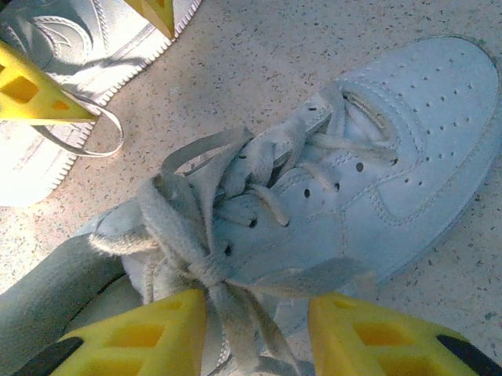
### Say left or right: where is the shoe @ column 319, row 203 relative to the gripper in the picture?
right

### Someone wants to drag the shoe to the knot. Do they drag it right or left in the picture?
left

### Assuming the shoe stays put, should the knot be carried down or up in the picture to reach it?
up

